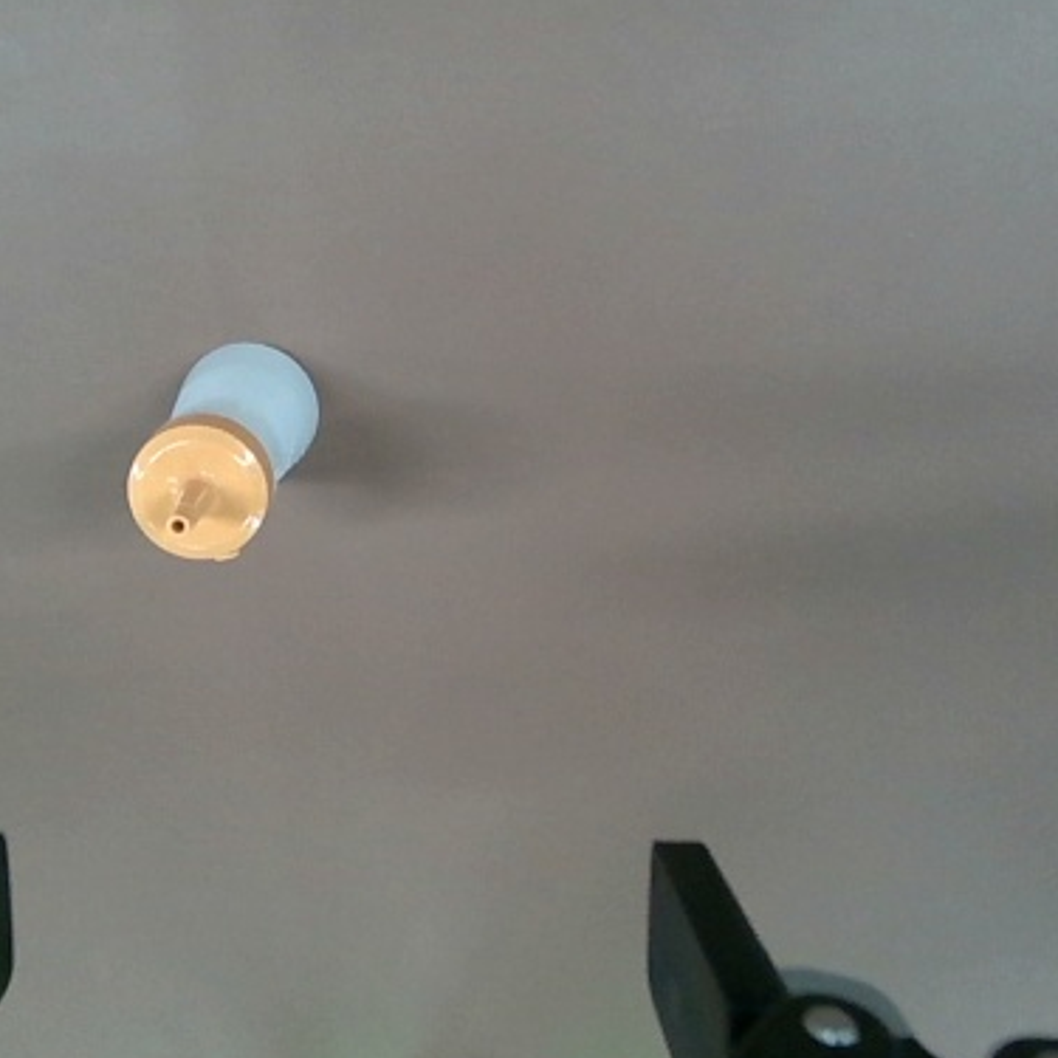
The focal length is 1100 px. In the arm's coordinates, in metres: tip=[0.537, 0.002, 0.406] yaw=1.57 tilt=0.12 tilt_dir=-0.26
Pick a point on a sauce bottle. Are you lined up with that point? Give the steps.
Sauce bottle: pixel (210, 464)
Spot straight below the gripper: (404, 403)
Offset right in the image ≈ -0.068 m
Offset up in the image ≈ 0.005 m (measured parallel to the ground, though from here the point appears below the landing spot)
Image right, in the arm's axes = (cos(yaw), sin(yaw)) = (cos(1.57), sin(1.57)) = (0.001, 1.000)
Image up, in the arm's axes = (-sin(yaw), cos(yaw)) = (-1.000, 0.001)
Move = offset right × image right + offset up × image up = -0.068 × (0.001, 1.000) + 0.005 × (-1.000, 0.001) = (-0.005, -0.068) m
Goal = tip + move = (0.537, 0.002) + (-0.005, -0.068) = (0.532, -0.066) m
Length of the move = √((-0.005)² + (-0.068)²) = 0.068 m
Lined up (within 0.02 m)? 0.068 ≥ 0.02, so no
